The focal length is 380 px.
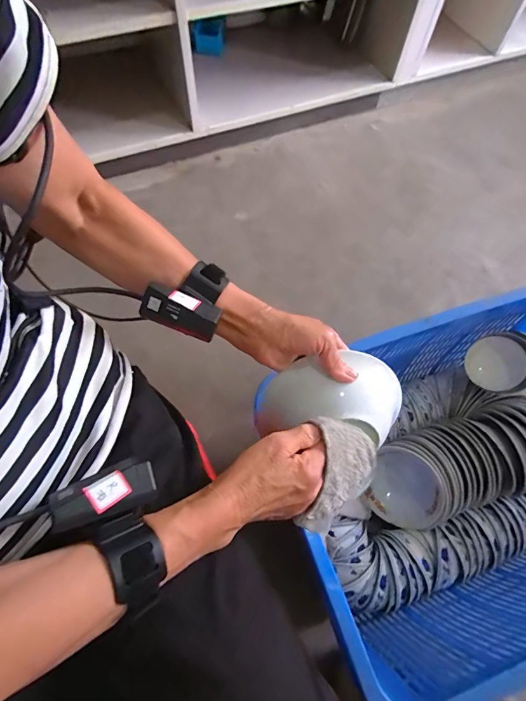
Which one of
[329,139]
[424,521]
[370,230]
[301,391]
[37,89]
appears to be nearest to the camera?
[37,89]

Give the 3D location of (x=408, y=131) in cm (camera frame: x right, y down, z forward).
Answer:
(57.9, -86.9, 149.3)

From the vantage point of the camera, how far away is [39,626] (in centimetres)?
21.5

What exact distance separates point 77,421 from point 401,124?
169.4 cm

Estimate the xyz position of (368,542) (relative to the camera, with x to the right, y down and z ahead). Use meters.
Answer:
(0.215, 0.390, 0.764)

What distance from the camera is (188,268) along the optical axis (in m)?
0.36

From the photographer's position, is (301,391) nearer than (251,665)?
No

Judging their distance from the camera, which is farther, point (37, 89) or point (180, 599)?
point (180, 599)

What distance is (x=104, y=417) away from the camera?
1.056 ft

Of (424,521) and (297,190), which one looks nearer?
(424,521)

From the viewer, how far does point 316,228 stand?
130.3 cm

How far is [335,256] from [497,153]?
2.789 ft

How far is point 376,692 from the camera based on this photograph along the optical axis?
0.43m

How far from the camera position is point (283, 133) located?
57.89 inches

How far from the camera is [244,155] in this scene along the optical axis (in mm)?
1422

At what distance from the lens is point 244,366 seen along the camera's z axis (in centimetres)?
104.7

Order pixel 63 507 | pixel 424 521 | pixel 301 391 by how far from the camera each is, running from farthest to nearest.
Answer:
pixel 424 521
pixel 301 391
pixel 63 507

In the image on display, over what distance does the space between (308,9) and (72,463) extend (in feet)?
6.54

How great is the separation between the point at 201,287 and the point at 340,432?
0.20 m

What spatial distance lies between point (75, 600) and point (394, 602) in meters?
0.68

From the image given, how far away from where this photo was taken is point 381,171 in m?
1.48

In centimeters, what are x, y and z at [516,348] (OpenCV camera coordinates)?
(51.7, -0.5, 76.6)

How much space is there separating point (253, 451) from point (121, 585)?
13.8cm
